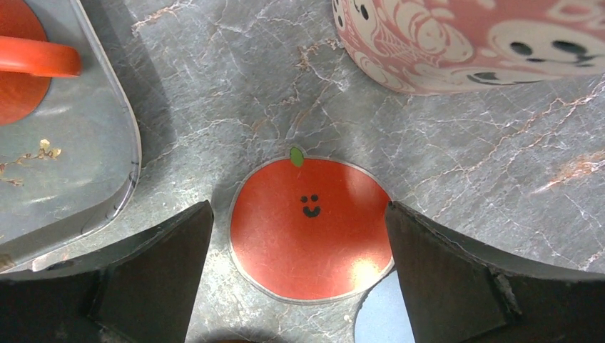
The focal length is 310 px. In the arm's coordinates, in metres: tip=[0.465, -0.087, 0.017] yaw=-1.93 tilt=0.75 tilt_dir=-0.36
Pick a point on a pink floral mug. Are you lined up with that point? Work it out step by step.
Pink floral mug: pixel (470, 36)
Going straight down, the gripper lands at: (297, 204)
Gap right in the picture: about 0.034 m
Gap up in the picture: about 0.055 m
Picture right, in the arm's axes = (cos(yaw), sin(yaw)) = (cos(-1.93), sin(-1.93)) = (-0.352, -0.936)
Picture up, in the arm's axes = (-sin(yaw), cos(yaw)) = (0.936, -0.352)
Move = gap right * picture right + gap up * picture up = 0.034 * (-0.352, -0.936) + 0.055 * (0.936, -0.352) = (0.040, -0.051) m
Target = tip + move = (0.465, -0.087) + (0.040, -0.051) = (0.505, -0.138) m
Distance to move = sqrt(0.040^2 + (-0.051)^2) = 0.065 m
Lined up (within 0.02 m)? 0.065 >= 0.02, so no
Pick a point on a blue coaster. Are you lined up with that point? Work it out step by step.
Blue coaster: pixel (382, 318)
Going straight down, the gripper lands at: (297, 204)
Gap right in the picture: about 0.045 m
Gap up in the picture: about -0.063 m
Picture right, in the arm's axes = (cos(yaw), sin(yaw)) = (cos(-1.93), sin(-1.93)) = (-0.352, -0.936)
Picture up, in the arm's axes = (-sin(yaw), cos(yaw)) = (0.936, -0.352)
Move = gap right * picture right + gap up * picture up = 0.045 * (-0.352, -0.936) + (-0.063) * (0.936, -0.352) = (-0.075, -0.020) m
Target = tip + move = (0.465, -0.087) + (-0.075, -0.020) = (0.390, -0.107) m
Distance to move = sqrt((-0.075)^2 + (-0.020)^2) = 0.078 m
Lined up (within 0.02 m)? 0.078 >= 0.02, so no
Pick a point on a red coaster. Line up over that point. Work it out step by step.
Red coaster: pixel (307, 236)
Going straight down, the gripper lands at: (297, 204)
Gap right in the picture: about 0.004 m
Gap up in the picture: about -0.017 m
Picture right, in the arm's axes = (cos(yaw), sin(yaw)) = (cos(-1.93), sin(-1.93)) = (-0.352, -0.936)
Picture up, in the arm's axes = (-sin(yaw), cos(yaw)) = (0.936, -0.352)
Move = gap right * picture right + gap up * picture up = 0.004 * (-0.352, -0.936) + (-0.017) * (0.936, -0.352) = (-0.017, 0.002) m
Target = tip + move = (0.465, -0.087) + (-0.017, 0.002) = (0.448, -0.085) m
Distance to move = sqrt((-0.017)^2 + 0.002^2) = 0.017 m
Lined up before the move (within 0.02 m)? 0.017 < 0.02, so yes
